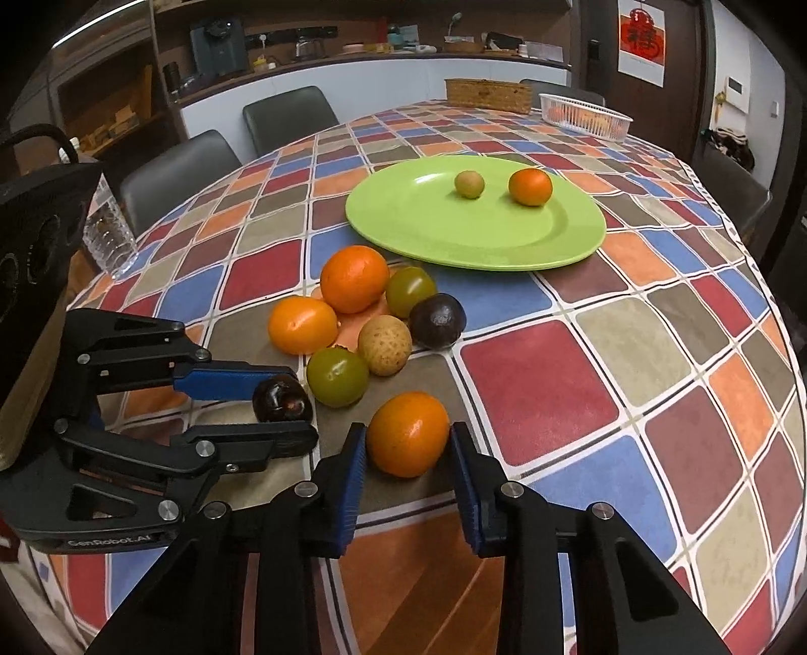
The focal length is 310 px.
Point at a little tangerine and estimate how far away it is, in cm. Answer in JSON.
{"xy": [301, 326], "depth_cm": 14.6}
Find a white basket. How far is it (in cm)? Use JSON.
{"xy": [573, 114], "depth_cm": 51.4}
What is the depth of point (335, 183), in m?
0.32
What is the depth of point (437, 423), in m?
0.11
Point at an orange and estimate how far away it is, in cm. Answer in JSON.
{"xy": [407, 433], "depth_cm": 10.4}
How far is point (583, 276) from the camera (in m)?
0.19
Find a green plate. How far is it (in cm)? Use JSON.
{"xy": [407, 208], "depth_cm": 24.9}
